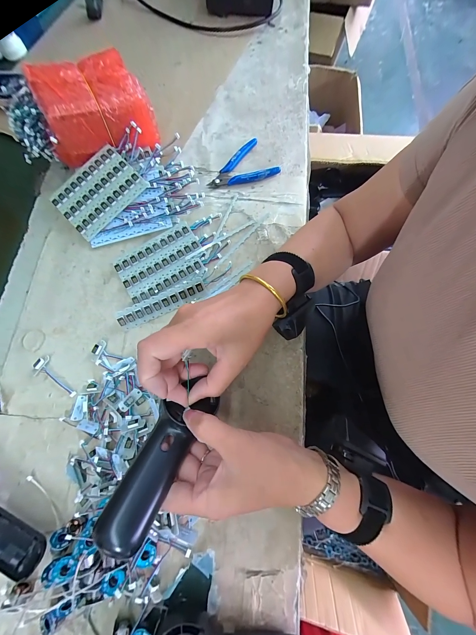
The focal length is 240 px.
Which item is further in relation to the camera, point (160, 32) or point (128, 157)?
point (160, 32)

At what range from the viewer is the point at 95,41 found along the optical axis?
0.62 metres

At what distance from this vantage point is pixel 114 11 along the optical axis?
539 millimetres

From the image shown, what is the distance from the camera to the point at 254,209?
15.48 inches

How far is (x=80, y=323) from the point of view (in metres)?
0.34

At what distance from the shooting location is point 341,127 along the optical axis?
1235 mm

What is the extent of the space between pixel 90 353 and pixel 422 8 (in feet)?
9.01

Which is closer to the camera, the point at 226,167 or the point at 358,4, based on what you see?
the point at 226,167

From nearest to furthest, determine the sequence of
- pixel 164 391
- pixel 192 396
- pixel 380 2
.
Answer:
pixel 164 391 → pixel 192 396 → pixel 380 2

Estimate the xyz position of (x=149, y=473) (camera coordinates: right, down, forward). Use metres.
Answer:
(-0.076, 0.134, 0.207)

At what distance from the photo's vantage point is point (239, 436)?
0.662ft

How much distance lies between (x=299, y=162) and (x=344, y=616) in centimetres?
100.9

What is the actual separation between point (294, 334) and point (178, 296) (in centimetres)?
16.7

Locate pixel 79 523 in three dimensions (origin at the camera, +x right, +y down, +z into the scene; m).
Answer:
(-0.177, 0.231, 0.270)

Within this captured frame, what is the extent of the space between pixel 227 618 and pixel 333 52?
198.5 centimetres

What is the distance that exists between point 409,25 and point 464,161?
2.36 m

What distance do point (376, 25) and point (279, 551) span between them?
2567 mm

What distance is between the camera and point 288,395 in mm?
317

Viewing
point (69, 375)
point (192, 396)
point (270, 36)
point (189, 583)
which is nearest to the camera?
point (192, 396)

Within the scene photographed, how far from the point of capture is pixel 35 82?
0.33 m

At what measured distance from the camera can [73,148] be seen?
1.203 feet

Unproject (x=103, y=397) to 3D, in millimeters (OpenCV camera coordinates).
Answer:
(-171, 102, 307)

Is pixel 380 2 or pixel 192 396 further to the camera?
pixel 380 2
